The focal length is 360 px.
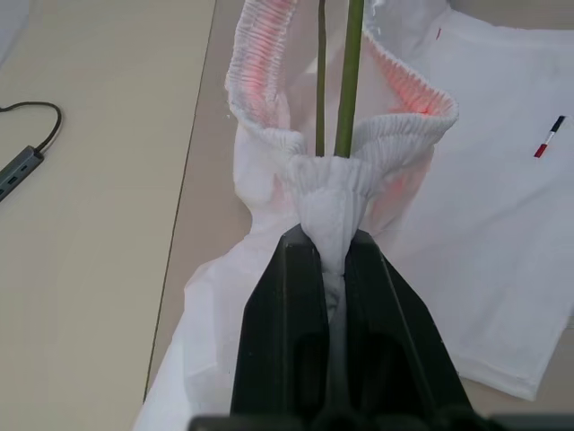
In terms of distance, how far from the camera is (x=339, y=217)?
0.074 metres

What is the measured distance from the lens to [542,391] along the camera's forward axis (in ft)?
0.586

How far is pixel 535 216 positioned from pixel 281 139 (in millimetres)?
208

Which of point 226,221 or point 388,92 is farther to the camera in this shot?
point 226,221

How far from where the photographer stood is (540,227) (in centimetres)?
21.6

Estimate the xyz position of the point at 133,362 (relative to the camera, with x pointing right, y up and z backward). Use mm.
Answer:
(-114, -109, -261)

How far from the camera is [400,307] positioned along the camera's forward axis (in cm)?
6.4

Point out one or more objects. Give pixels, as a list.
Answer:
- wire hanger [350,81]

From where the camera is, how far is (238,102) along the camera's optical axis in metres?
0.123

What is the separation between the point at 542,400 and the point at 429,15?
0.311 m

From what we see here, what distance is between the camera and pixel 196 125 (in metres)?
0.359

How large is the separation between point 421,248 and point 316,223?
0.574ft

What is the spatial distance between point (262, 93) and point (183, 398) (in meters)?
0.114

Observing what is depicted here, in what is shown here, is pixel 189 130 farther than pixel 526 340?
Yes

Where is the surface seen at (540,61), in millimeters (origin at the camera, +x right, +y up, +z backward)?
(191, 117, -263)

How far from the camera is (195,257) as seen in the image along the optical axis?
285 mm

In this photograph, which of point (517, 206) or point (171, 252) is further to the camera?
point (171, 252)

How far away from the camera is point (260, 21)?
0.443ft
